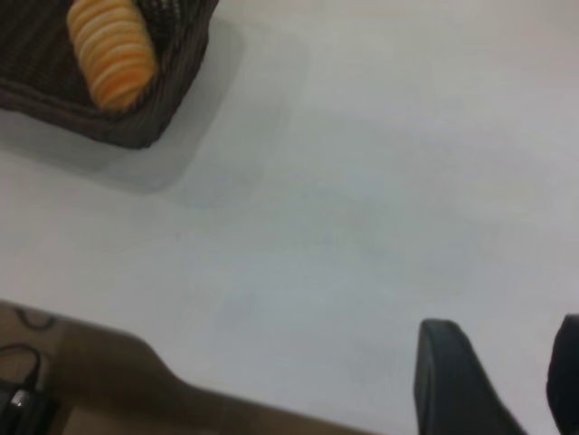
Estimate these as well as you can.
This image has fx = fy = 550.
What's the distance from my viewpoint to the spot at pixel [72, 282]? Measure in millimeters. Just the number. 430
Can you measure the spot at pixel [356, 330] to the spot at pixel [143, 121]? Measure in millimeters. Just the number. 221
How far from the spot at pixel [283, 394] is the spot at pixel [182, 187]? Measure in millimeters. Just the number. 189
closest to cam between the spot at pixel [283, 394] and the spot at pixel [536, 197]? spot at pixel [283, 394]
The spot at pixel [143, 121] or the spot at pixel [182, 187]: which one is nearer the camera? spot at pixel [143, 121]
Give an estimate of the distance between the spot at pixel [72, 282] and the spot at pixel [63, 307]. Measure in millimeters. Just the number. 21
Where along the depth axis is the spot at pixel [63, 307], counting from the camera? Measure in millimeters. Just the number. 422
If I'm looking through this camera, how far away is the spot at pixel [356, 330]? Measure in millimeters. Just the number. 417
